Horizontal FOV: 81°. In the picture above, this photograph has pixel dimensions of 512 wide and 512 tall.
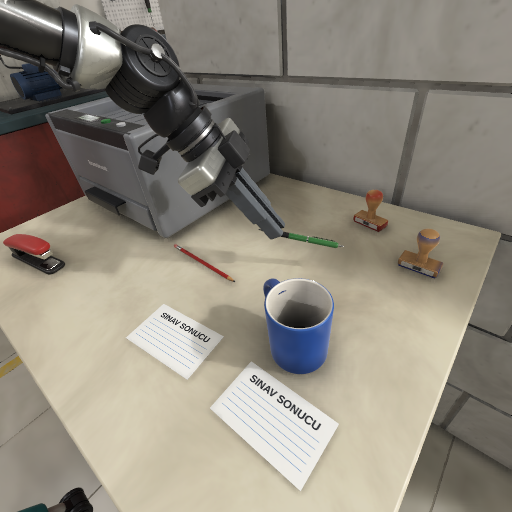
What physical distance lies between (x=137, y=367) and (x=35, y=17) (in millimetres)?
389

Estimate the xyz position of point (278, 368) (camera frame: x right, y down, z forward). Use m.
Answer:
(0.029, 0.145, 0.389)

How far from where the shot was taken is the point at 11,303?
0.531 meters

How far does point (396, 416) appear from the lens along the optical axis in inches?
13.09

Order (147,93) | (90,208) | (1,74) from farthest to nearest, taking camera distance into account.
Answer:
(1,74)
(90,208)
(147,93)

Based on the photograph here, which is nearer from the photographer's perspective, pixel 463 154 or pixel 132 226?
pixel 463 154

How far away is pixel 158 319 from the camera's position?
46.8 centimetres

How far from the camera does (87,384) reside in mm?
397

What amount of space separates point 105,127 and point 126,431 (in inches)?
19.43

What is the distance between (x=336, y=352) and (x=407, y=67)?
1.661 feet

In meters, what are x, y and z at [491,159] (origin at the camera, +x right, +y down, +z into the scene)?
(0.412, -0.169, 0.527)

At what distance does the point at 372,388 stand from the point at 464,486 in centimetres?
88.3

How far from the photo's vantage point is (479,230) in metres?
0.568

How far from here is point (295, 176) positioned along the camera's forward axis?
0.828m

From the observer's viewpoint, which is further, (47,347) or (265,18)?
(265,18)

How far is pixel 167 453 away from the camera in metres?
0.325

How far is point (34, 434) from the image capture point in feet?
3.667

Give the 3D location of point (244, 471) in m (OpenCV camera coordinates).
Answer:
(-0.012, 0.219, 0.306)

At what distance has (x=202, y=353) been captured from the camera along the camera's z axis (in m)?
0.414

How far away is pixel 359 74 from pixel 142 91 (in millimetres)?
450

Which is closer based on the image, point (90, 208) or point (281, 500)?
point (281, 500)

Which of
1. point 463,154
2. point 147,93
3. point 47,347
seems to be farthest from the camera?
point 463,154

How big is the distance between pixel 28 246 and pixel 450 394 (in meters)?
1.140
